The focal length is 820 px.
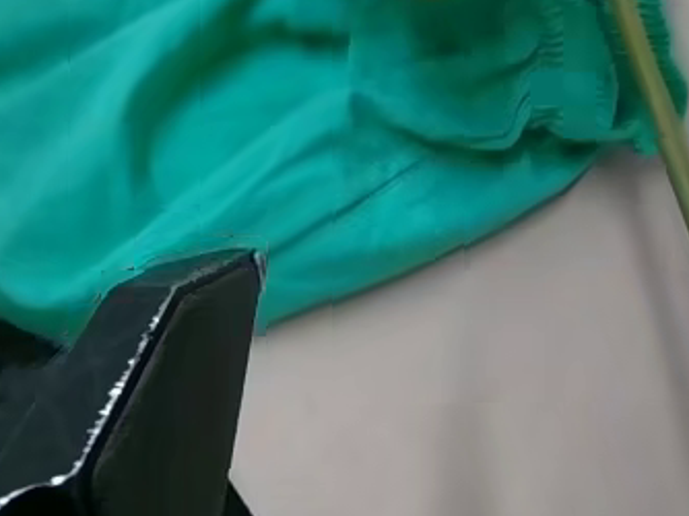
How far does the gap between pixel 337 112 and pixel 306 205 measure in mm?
27

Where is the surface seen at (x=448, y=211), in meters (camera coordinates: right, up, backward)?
(0.028, 0.012, -0.215)

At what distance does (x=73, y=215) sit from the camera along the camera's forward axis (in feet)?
0.80

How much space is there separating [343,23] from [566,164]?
0.251 ft

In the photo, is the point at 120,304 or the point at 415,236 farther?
the point at 415,236

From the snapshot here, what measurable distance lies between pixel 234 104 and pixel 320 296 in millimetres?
66

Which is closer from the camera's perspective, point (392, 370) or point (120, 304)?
point (120, 304)

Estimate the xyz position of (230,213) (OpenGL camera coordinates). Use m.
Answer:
(-0.029, 0.012, -0.218)

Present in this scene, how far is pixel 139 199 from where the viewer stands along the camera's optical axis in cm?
23.8

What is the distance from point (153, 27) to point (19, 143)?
0.05m

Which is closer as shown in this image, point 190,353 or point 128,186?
point 190,353

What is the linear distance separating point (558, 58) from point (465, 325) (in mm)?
74

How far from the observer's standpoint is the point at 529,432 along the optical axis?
0.675ft

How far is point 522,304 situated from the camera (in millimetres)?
218

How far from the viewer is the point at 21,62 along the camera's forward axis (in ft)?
0.91

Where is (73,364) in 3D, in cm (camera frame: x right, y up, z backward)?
(-2.1, -0.8, -6.8)

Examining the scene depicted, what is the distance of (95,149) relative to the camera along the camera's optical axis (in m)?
0.25

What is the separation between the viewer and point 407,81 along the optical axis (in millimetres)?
220

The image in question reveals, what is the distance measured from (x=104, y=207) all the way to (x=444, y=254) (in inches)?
3.80

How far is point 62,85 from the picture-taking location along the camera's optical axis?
0.27 m

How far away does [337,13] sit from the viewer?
0.780ft
